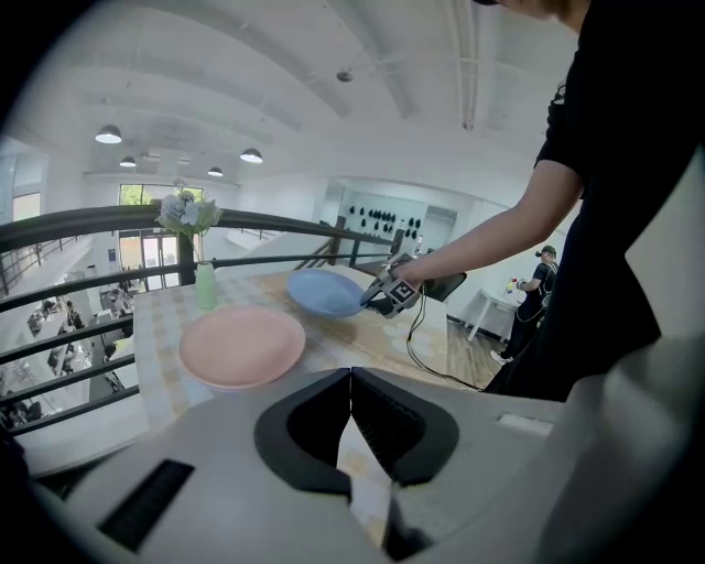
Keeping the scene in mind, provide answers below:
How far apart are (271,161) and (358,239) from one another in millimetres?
4590

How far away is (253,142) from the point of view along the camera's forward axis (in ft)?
11.301

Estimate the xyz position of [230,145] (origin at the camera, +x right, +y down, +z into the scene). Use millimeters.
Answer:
(-3435, -3933, 3314)

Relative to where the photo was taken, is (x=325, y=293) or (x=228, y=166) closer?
(x=325, y=293)

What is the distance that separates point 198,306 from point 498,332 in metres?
3.671

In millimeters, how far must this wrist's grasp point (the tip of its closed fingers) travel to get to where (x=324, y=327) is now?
378

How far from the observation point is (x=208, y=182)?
4013 millimetres

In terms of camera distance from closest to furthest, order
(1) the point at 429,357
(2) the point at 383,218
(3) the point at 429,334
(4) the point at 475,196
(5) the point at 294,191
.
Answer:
(1) the point at 429,357, (3) the point at 429,334, (4) the point at 475,196, (5) the point at 294,191, (2) the point at 383,218

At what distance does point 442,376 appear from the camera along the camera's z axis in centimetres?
37.1

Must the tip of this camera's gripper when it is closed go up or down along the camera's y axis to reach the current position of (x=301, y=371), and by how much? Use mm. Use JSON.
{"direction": "down", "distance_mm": 123}

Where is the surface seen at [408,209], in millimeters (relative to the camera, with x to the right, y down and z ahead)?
(1556, -2042, 4258)

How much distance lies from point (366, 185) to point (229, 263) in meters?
4.472

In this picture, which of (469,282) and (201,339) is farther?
(469,282)

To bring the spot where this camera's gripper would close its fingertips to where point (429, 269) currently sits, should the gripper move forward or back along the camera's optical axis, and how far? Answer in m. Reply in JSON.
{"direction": "forward", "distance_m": 0.246}

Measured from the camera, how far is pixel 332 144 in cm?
312.3

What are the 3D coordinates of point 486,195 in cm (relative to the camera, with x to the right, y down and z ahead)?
(221.2, -145.4, 211.8)

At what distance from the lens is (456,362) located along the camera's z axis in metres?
1.610

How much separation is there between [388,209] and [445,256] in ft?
15.708

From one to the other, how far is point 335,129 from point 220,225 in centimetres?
407.1

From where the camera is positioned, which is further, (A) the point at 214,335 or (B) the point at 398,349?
(B) the point at 398,349

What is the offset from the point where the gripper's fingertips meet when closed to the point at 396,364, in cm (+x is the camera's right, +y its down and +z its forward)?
(10.4, 15.0, 28.2)

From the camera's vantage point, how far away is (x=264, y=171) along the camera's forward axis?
4.151 metres

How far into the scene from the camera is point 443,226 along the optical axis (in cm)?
384.0

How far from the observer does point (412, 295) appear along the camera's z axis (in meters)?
0.377

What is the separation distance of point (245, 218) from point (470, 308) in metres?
3.298

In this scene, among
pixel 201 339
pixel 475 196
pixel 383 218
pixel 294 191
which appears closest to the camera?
pixel 201 339

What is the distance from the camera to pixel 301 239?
9.468 ft
